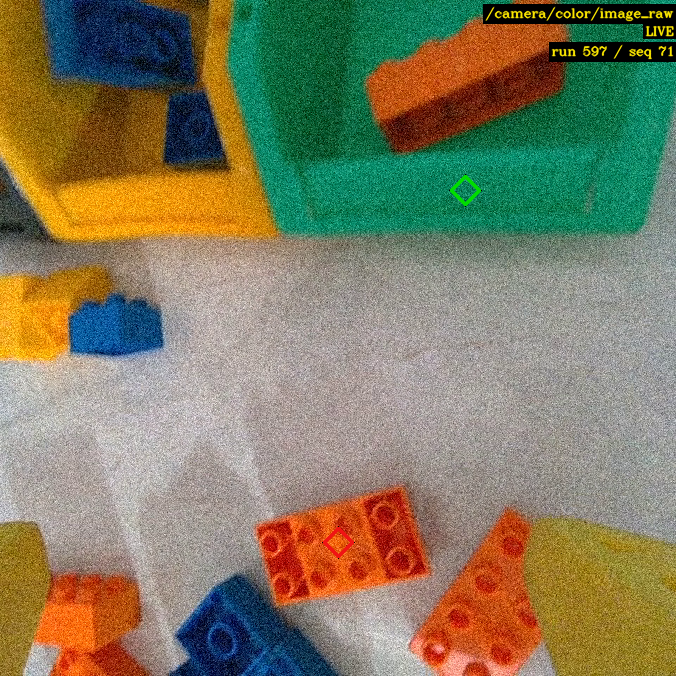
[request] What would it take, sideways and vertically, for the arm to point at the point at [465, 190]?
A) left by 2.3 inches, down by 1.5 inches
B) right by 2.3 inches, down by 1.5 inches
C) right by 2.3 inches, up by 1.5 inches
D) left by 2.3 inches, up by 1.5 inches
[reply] C) right by 2.3 inches, up by 1.5 inches
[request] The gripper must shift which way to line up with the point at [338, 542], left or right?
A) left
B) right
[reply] B) right
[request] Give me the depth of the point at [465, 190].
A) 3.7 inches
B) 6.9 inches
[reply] B) 6.9 inches
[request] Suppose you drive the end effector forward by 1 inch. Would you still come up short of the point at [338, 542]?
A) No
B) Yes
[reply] B) Yes
